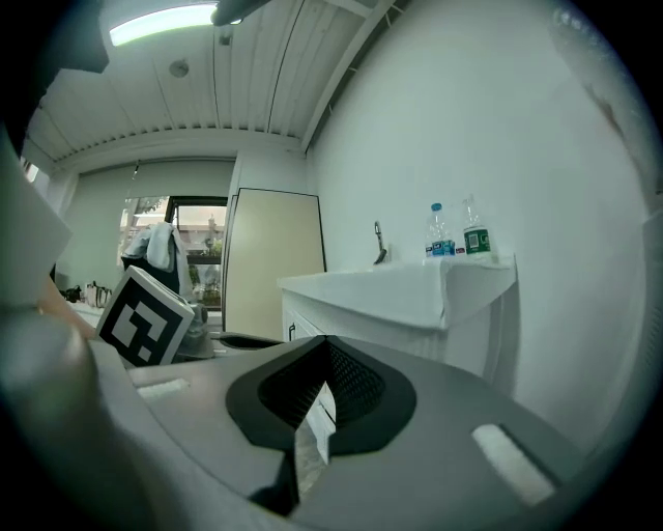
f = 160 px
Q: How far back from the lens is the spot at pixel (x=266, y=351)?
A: 0.3 feet.
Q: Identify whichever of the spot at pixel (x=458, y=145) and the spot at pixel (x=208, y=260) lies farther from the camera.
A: The spot at pixel (x=208, y=260).
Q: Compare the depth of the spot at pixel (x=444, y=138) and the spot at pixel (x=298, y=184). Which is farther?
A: The spot at pixel (x=298, y=184).
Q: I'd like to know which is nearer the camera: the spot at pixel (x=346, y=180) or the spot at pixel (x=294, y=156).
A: The spot at pixel (x=346, y=180).
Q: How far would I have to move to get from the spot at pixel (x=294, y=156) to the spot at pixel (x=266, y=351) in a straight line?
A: 8.7 feet.
